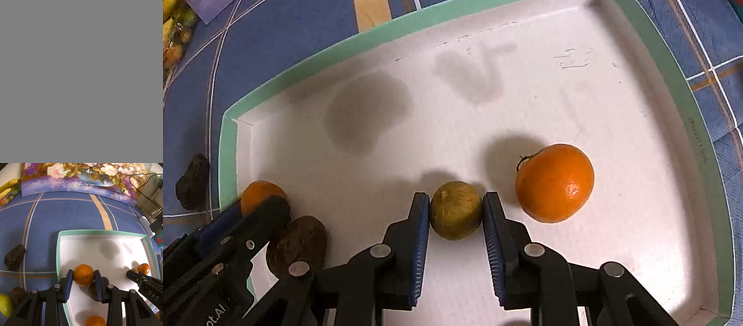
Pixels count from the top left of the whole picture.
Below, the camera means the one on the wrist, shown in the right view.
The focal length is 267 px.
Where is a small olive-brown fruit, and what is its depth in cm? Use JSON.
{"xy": [456, 209], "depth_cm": 10.8}
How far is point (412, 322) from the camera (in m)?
0.12
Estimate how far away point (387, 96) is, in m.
0.15
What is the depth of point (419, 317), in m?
0.12
